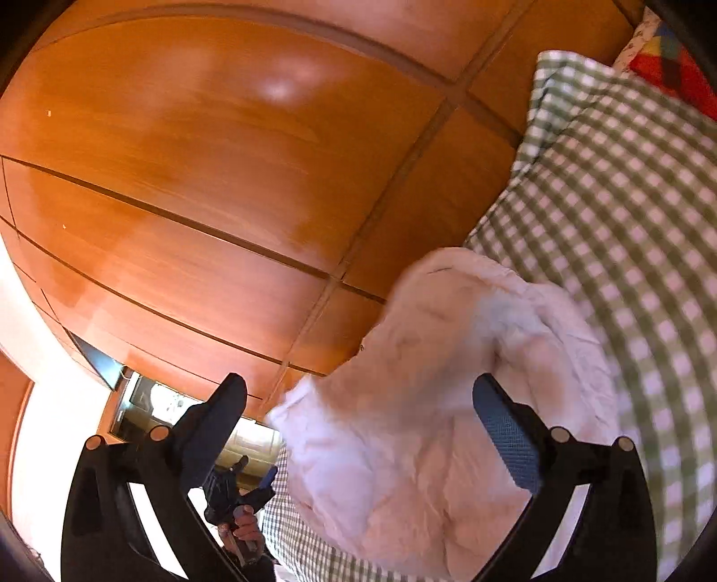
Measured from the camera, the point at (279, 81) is 25.9 cm away.
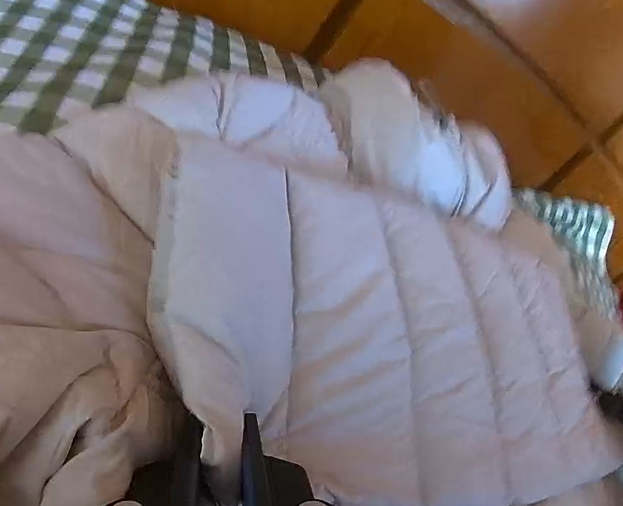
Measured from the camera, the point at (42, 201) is 14.3 cm away.
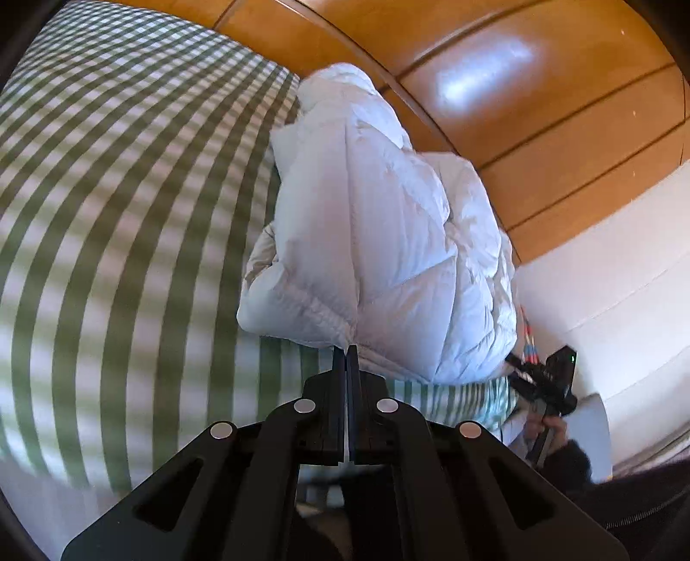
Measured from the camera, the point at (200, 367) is 12.6 cm away.
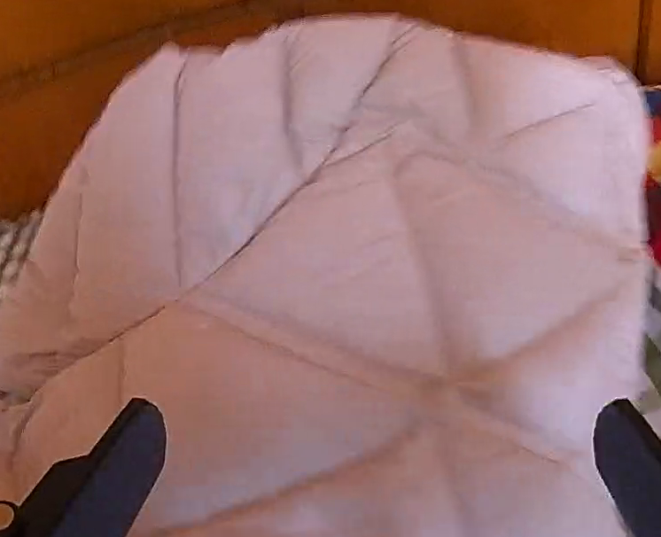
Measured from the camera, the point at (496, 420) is 14.1 cm away.
